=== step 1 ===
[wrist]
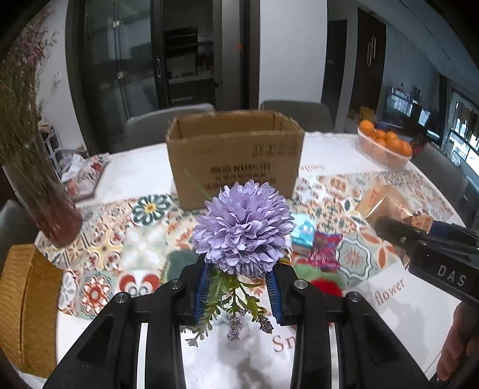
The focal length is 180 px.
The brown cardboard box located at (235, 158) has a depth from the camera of 0.291 metres.
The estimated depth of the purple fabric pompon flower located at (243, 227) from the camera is 0.086 metres.
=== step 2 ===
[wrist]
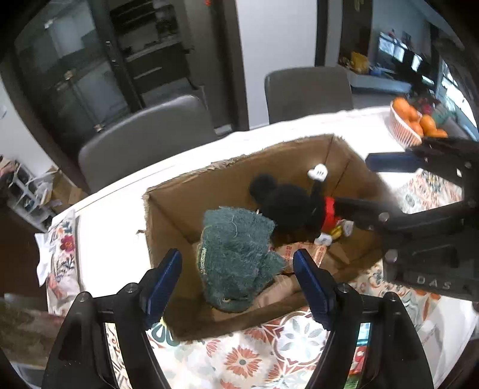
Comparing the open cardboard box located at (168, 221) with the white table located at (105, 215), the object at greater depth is the white table.
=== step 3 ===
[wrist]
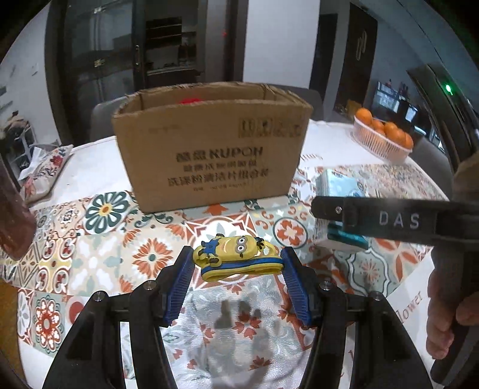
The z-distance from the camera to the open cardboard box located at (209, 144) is 0.193 metres.
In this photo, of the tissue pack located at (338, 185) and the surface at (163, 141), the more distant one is the surface at (163, 141).
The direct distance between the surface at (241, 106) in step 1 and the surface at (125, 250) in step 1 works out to 1.581 metres.
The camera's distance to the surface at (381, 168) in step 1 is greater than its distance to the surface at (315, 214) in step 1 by 0.149 metres.
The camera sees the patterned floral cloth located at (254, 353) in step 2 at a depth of 0.198 metres.
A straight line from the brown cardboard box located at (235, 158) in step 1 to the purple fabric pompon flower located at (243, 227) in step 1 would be 0.222 metres long.
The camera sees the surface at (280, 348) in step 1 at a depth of 0.179 metres.
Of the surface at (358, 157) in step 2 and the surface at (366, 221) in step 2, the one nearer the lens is the surface at (366, 221) in step 2.
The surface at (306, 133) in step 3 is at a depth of 0.213 metres.
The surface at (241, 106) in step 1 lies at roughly 1.511 metres from the camera.
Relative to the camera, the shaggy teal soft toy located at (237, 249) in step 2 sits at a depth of 0.178 metres.
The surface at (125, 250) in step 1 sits 0.286 metres from the camera.
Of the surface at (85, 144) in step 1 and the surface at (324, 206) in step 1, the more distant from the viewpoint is the surface at (85, 144) in step 1.
